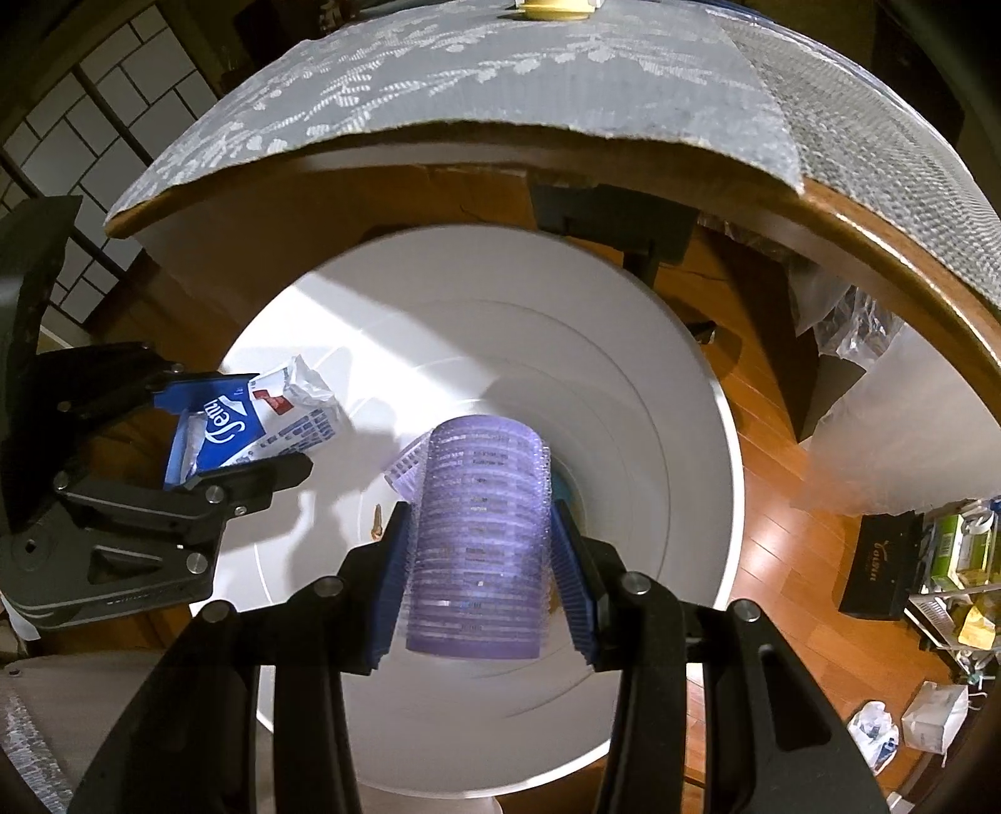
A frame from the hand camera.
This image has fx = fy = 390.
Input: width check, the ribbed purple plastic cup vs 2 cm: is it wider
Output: yes
